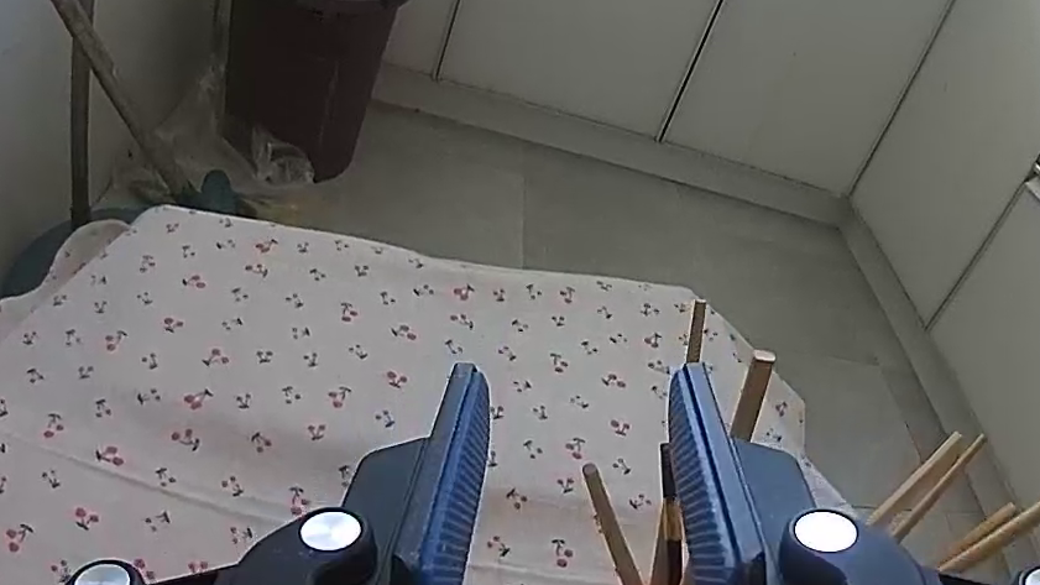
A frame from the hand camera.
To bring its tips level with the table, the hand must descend 28.2 centimeters.
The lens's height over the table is 37.7 centimeters.
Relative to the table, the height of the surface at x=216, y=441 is 0.0 centimeters.
